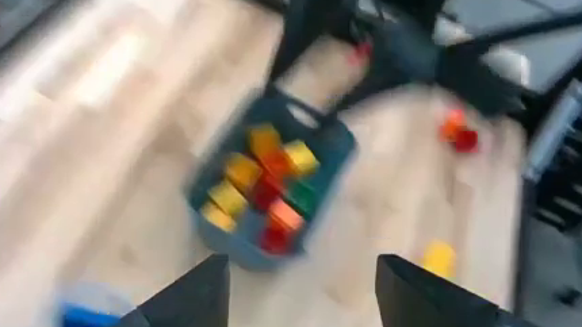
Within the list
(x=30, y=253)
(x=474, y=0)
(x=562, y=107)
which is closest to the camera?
(x=30, y=253)

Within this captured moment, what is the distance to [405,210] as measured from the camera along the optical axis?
1.960 feet

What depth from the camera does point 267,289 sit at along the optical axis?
486 mm

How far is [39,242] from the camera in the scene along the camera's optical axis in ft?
1.477

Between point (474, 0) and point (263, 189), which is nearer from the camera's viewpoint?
point (263, 189)

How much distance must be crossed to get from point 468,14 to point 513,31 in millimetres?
2098

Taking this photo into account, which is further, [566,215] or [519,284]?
[566,215]

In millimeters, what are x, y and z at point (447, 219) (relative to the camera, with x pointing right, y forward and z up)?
(212, 607, -78)

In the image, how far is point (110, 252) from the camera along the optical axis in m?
0.464

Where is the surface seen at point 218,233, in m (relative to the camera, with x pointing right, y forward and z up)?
(-0.076, 0.448, -0.073)

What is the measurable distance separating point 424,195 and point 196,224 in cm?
32.5

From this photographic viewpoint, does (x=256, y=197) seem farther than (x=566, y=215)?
No

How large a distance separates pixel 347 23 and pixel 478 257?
42.8 cm

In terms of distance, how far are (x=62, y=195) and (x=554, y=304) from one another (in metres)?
1.672

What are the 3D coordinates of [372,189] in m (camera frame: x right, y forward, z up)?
(0.110, 0.603, -0.037)

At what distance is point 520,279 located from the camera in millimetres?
582

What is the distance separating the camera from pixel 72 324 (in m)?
0.371

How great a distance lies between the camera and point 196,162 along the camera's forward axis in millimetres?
555

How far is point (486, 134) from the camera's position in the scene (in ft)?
2.360

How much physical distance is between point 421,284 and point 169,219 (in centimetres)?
45.2

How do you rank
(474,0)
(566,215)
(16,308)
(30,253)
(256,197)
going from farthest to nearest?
(474,0), (566,215), (256,197), (30,253), (16,308)

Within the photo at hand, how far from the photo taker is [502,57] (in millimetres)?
838

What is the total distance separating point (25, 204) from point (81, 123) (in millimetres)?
127
